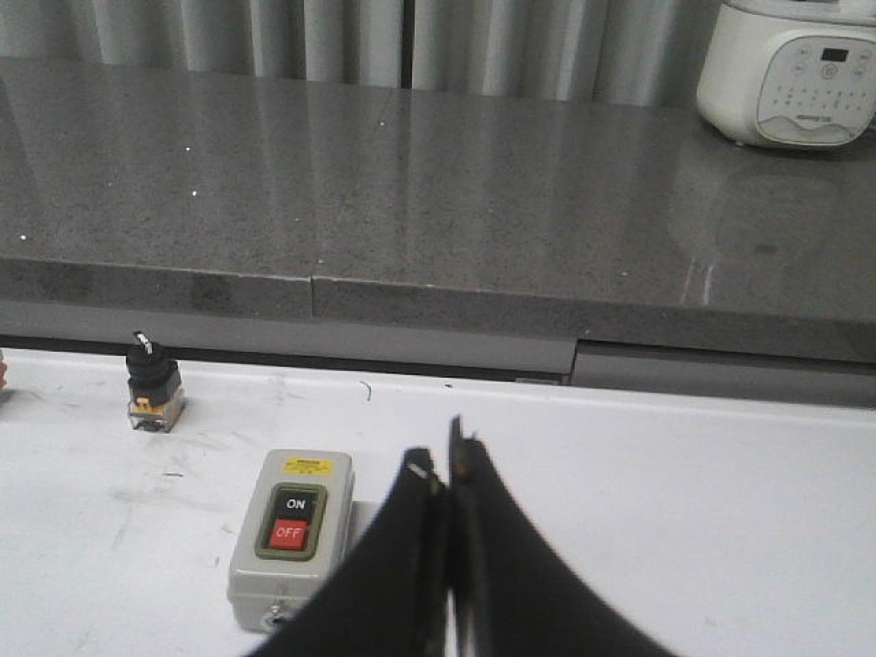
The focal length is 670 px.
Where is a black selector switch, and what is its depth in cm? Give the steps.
Location: (152, 382)
Opposite edges: (128, 382), (181, 381)
Size in pixels = √((181 - 128)² + (382 - 381)²) = 53 px
True size ≈ 3.8 cm
Distance = focal length · true size / size in pixels = 670 · 3.8 / 53 = 48.0 cm
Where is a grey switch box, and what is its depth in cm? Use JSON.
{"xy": [290, 538], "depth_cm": 37.3}
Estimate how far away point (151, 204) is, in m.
0.633
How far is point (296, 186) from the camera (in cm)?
69.4
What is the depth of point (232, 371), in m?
0.579
